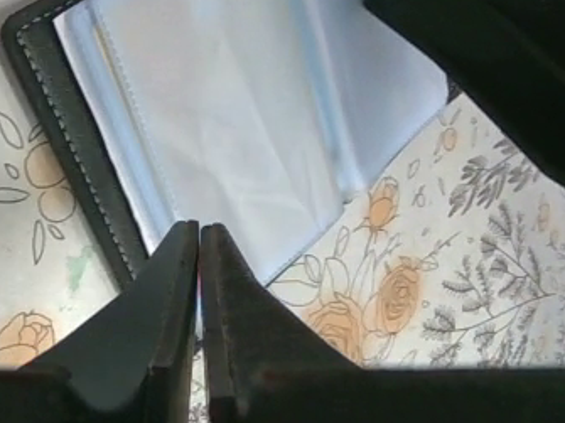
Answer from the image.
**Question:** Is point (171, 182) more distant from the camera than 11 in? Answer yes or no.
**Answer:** No.

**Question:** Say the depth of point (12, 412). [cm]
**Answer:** Approximately 3.2 cm.

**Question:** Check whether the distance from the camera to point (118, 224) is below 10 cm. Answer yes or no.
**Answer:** No.

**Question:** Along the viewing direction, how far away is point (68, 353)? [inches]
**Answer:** Approximately 3.2 in.

